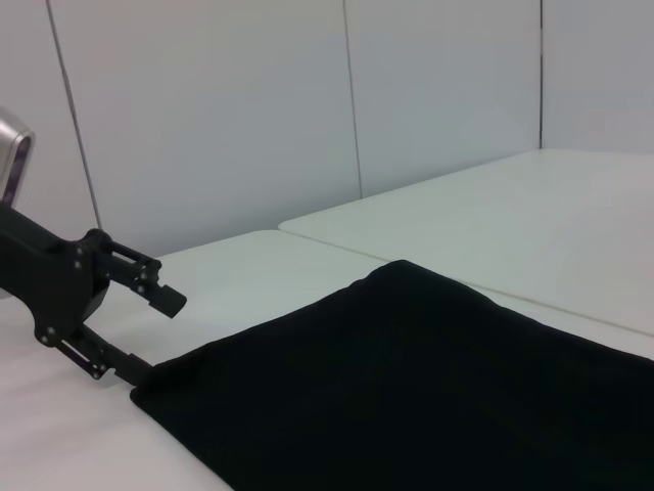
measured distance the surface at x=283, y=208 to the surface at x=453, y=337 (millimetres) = 494
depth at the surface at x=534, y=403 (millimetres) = 365
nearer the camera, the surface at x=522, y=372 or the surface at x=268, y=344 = surface at x=522, y=372
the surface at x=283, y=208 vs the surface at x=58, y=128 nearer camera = surface at x=58, y=128
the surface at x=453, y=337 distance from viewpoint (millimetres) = 454
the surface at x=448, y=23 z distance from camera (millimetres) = 985
